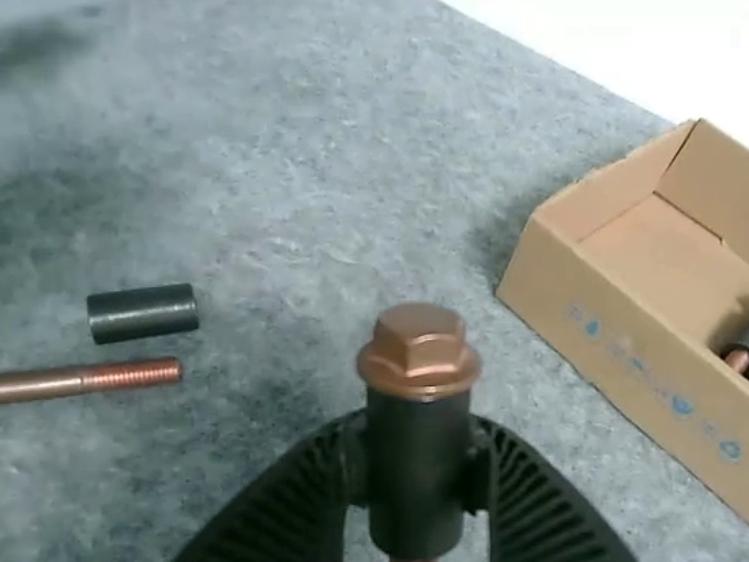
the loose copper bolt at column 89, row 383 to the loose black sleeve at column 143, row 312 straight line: 3 centimetres.
